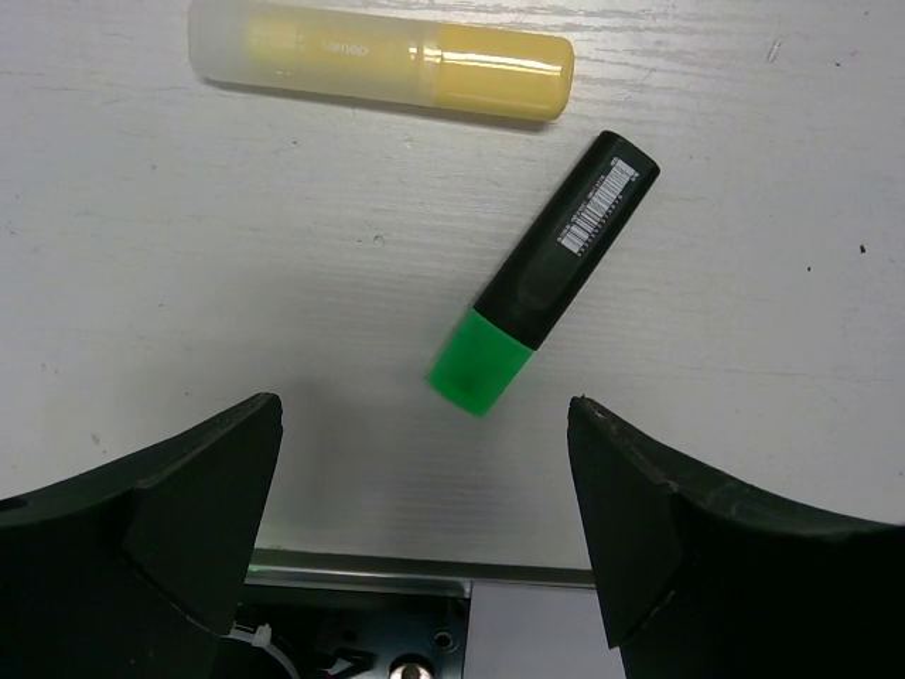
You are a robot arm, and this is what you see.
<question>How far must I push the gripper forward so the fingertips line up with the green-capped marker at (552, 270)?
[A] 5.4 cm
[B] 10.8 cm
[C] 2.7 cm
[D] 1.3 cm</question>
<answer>A</answer>
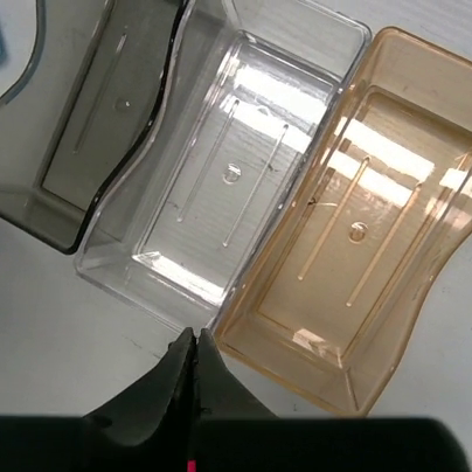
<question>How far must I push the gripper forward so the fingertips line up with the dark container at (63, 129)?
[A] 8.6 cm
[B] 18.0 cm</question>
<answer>B</answer>
